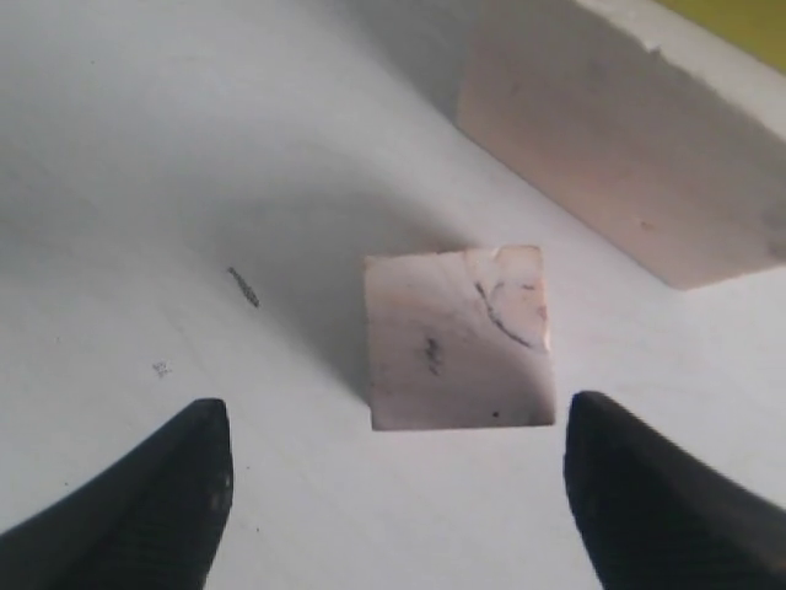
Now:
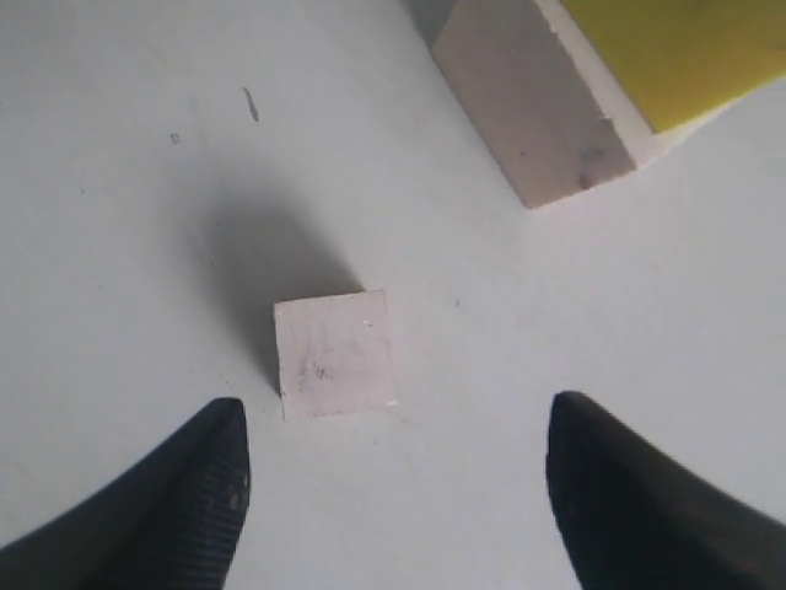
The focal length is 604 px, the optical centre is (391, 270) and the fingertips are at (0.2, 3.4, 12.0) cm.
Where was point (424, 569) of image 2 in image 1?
out of view
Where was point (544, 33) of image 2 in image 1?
[634, 53]
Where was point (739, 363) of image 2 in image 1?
out of view
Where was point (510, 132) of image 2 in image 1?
[616, 201]
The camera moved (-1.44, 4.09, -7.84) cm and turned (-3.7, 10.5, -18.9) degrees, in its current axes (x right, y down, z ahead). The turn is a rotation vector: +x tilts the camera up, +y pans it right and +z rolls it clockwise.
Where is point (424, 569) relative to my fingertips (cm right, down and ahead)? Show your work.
Same point in image 1: out of view, so can't triangulate
Depth: about 24.6 cm
Right of the camera: about 1.3 cm
Down from the camera: about 12.0 cm
Offset = (right, down, depth) - fingertips = (1.3, 12.0, 24.6) - (0.2, 3.4, 12.0) = (1.1, 8.6, 12.6) cm
Between the fingers? no
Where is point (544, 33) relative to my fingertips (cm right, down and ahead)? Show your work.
Same point in image 1: (634, 53)
Lens distortion: small
Without the rotation = (634, 53) rotated by (3.7, -10.5, 18.9) degrees = (578, 94)
Shift in y = 94 - 33 = 61 px
Pixels from centre = 94 - 270 = -176 px
Depth = (focal length * move down - pixels from centre * move ahead) / shift = (604 * 4.09 - (-176) * (-7.84)) / 61 = (2470.36 - 1379.84) / 61 = 1090.52 / 61 = 17.9 cm
Right of the camera = (x - centre x) * depth / focal length = (544 - 391) * 17.9 / 604 = 4.5 cm
Down from the camera = (y - centre y) * depth / focal length = (33 - 270) * 17.9 / 604 = -7.0 cm
Offset = (right, down, depth) - fingertips = (4.5, -7.0, 17.9) - (0.2, 3.4, 12.0) = (4.3, -10.4, 5.9) cm
Between the fingers? no
